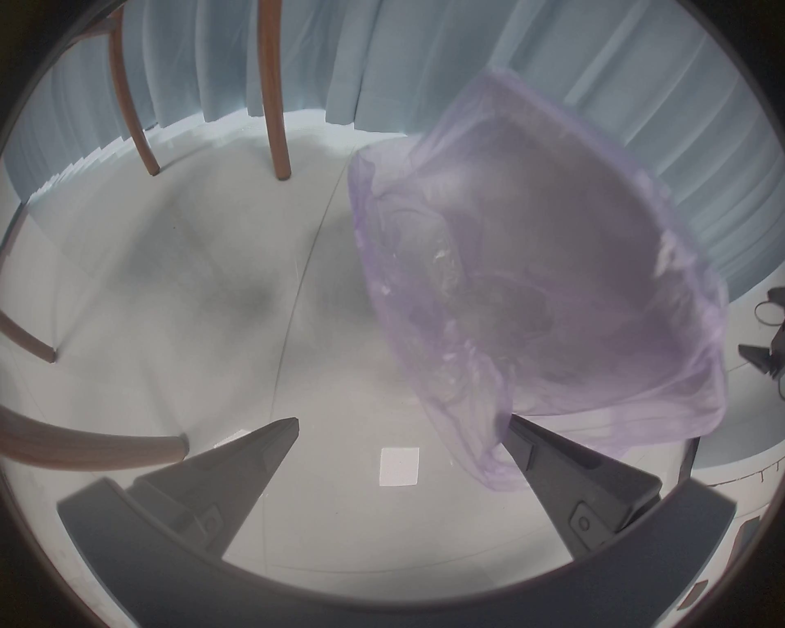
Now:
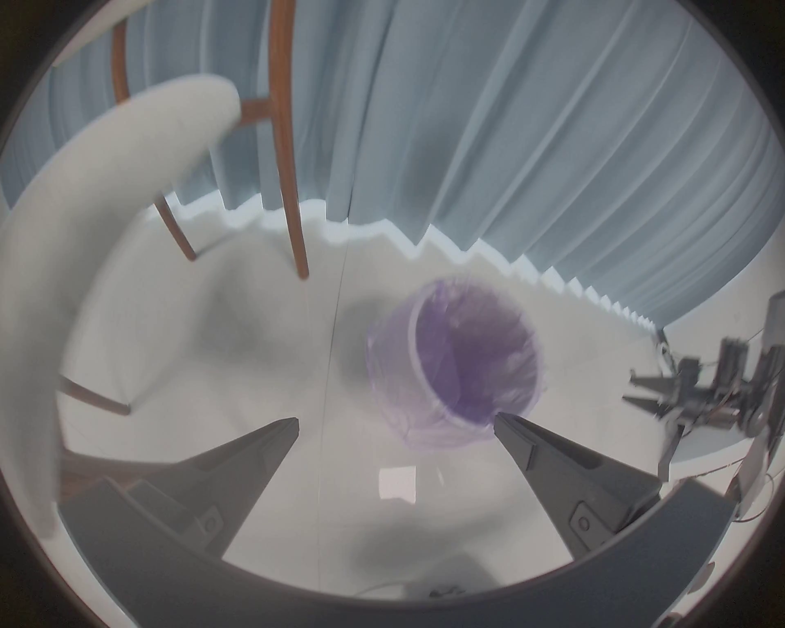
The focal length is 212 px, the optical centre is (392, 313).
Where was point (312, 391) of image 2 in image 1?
[263, 337]
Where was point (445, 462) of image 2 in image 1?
[487, 476]
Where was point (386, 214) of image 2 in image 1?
[407, 124]
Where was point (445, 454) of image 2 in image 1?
[488, 462]
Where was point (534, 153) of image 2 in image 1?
[592, 61]
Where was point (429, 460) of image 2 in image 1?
[462, 473]
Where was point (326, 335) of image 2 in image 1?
[301, 249]
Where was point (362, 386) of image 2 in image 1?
[352, 336]
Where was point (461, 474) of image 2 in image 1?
[508, 494]
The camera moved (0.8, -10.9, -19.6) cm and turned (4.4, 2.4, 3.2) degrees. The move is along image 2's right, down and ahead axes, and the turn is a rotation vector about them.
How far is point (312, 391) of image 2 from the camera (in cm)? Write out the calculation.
In image 1: (263, 337)
Lens distortion: too large to triangulate
Depth ≈ 40.6 cm
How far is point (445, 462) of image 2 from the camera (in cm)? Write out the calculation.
In image 1: (487, 476)
Lens distortion: too large to triangulate
Depth ≈ 40.5 cm
